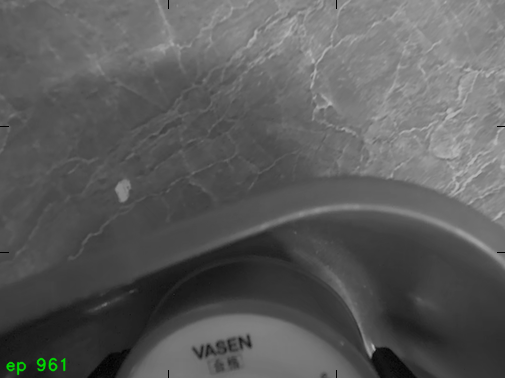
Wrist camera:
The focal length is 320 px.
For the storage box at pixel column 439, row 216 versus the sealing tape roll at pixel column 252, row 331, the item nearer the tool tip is the sealing tape roll.
